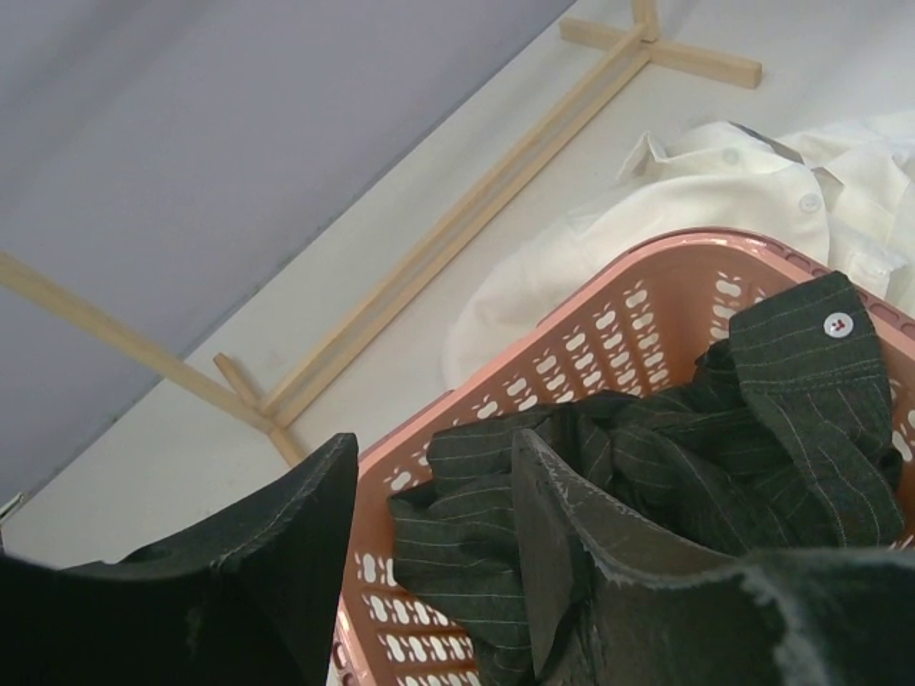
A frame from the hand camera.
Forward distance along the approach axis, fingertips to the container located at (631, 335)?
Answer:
around 0.162 m
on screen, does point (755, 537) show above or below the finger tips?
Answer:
below
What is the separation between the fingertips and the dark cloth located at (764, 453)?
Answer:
around 0.224 m
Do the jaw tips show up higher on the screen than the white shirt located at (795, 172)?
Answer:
no
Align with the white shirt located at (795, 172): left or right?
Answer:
right
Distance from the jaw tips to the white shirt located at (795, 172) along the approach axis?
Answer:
around 0.238 m
